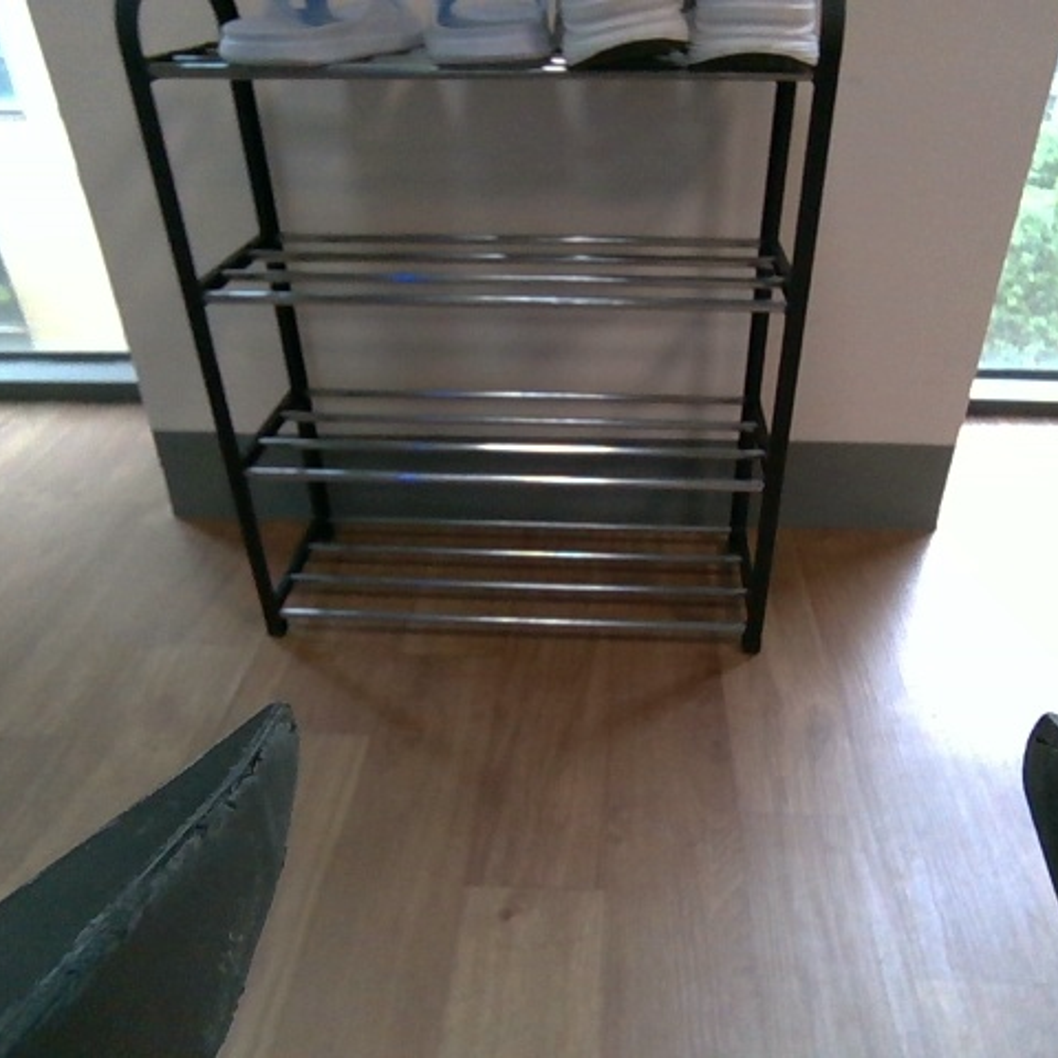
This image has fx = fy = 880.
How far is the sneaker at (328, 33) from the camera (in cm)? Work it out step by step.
Physical size ≈ 14.1 cm
Edges: (221, 33), (422, 33)
Size in the image = 422 − 221 = 201 px
Distance from the camera = focal length × physical size / size in the image = 880 × 14.1 / 201 = 61.7 cm
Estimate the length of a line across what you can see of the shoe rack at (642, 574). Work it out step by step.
Physical size ≈ 52.1 cm
Edges: (192, 326), (805, 326)
Size in the image = 805 − 192 = 613 px
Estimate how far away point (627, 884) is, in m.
0.671
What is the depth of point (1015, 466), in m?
1.224
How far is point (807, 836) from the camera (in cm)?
70.7
